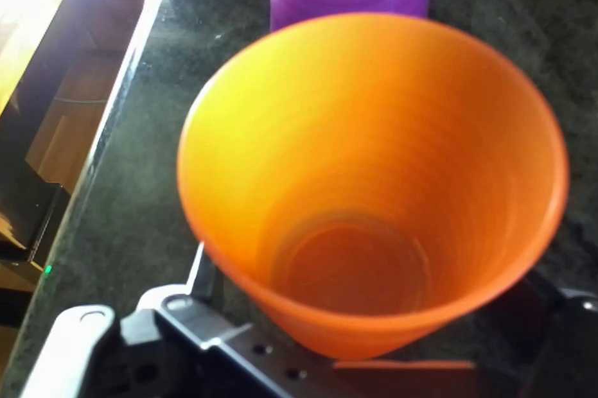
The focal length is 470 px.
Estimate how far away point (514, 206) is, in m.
0.101
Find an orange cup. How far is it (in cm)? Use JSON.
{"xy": [371, 171], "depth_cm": 15.7}
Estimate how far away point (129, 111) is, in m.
0.223
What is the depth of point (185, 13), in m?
0.251
